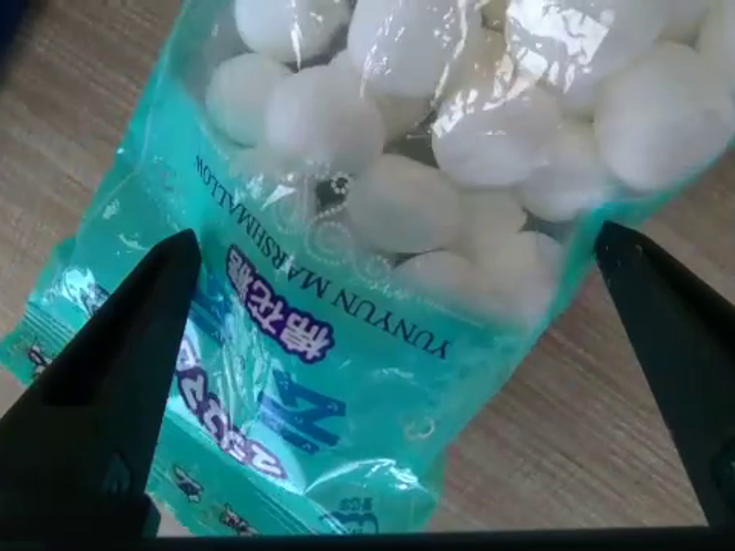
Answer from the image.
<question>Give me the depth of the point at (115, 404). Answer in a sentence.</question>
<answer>From the lens, the point at (115, 404) is about 2.9 in away.</answer>
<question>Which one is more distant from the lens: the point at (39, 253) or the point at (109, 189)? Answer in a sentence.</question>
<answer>Between the point at (39, 253) and the point at (109, 189), the object deeper in the scene is the point at (39, 253).</answer>
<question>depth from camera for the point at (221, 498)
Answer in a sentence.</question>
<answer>From the viewpoint of this photo, the point at (221, 498) is 5.4 in away.</answer>
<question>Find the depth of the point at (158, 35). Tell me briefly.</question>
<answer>The point at (158, 35) sits 5.3 in from the camera.</answer>
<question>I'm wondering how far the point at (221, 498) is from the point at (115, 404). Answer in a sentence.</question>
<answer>Going straight from the point at (115, 404) to the point at (221, 498) covers 3.0 in.</answer>
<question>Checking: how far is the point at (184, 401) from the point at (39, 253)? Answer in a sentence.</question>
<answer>The Euclidean distance from the point at (184, 401) to the point at (39, 253) measures 2.9 in.</answer>
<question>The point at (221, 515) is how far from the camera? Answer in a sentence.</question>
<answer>From the viewpoint of this photo, the point at (221, 515) is 5.5 in away.</answer>
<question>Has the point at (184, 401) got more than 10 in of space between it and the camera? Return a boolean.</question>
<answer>False</answer>
